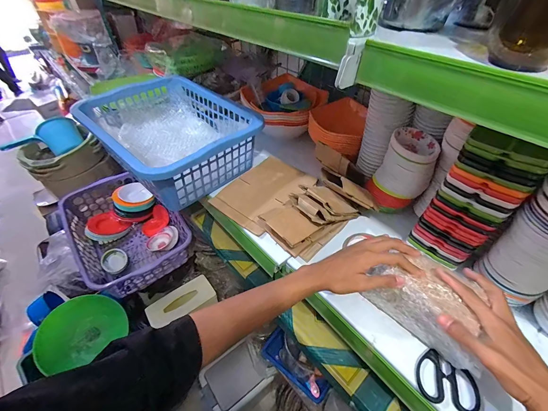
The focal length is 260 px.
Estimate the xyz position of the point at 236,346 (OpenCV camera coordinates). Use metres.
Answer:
(-0.144, 0.547, 1.023)

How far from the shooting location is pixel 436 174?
0.505 m

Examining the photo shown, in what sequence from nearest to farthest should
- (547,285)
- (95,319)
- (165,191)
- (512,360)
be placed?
1. (512,360)
2. (547,285)
3. (165,191)
4. (95,319)

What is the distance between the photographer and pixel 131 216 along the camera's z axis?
3.311 feet

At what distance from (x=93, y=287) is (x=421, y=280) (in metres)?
0.800

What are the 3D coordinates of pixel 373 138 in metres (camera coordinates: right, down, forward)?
(0.218, -0.148, 0.579)

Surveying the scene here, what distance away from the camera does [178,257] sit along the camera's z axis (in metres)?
0.903

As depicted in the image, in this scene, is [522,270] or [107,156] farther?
[107,156]

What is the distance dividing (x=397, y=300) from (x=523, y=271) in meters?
0.197

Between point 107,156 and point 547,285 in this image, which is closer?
point 547,285

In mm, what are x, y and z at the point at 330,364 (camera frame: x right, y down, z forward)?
(110, 310, 513)

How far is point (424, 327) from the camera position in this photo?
0.369m

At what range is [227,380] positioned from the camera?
3.120 ft

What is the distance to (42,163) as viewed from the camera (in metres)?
0.973

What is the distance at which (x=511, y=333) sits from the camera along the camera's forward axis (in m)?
0.318

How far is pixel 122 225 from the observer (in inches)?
39.42

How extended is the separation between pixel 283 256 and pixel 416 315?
0.794 feet

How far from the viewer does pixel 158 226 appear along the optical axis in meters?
1.018

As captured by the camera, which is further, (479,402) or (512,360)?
(479,402)

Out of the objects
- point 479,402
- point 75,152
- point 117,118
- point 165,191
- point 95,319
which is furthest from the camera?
point 75,152

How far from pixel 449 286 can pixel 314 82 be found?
66.9cm

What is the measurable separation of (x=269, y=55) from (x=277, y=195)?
614 millimetres

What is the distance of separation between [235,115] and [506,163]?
0.566 m
